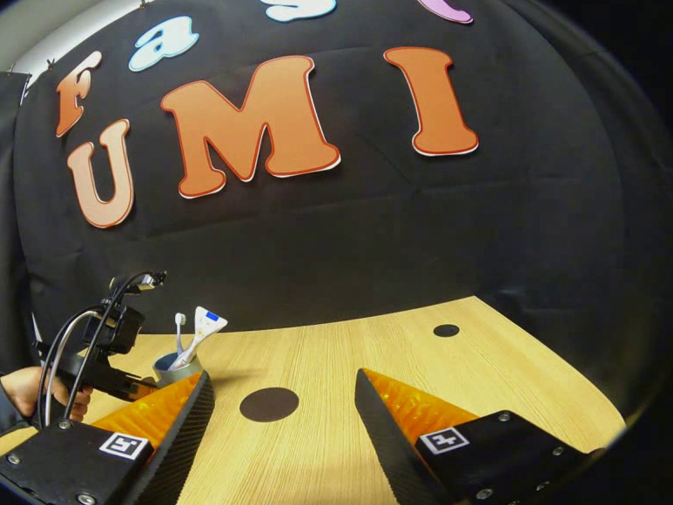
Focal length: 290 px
I want to know how far the coaster at (x=270, y=405) is from the point at (x=404, y=340).
[1] 16 inches [2] 11 inches
[2]
I want to know how far the point at (x=139, y=264) is from the point at (x=255, y=240).
[1] 88 inches [2] 25 inches [3] 14 inches [4] 47 inches
[3]
I want to know how far the point at (x=150, y=189) is from the point at (x=264, y=379).
[1] 22 inches [2] 33 inches
[1]
I want to know how far the point at (x=272, y=109) is from the point at (x=171, y=282).
[1] 21 inches [2] 44 inches
[1]
I'd like the distance from the camera to the coaster at (x=270, y=405).
[1] 30 inches [2] 138 inches [3] 64 inches [4] 14 inches
[4]
Is the point at (x=264, y=379) further away from the camera than the point at (x=171, y=282)?
[1] No [2] Yes
[1]
Of the two, the point at (x=139, y=264) and the point at (x=404, y=340), which is closest to the camera?
[1] the point at (x=139, y=264) [2] the point at (x=404, y=340)
[2]
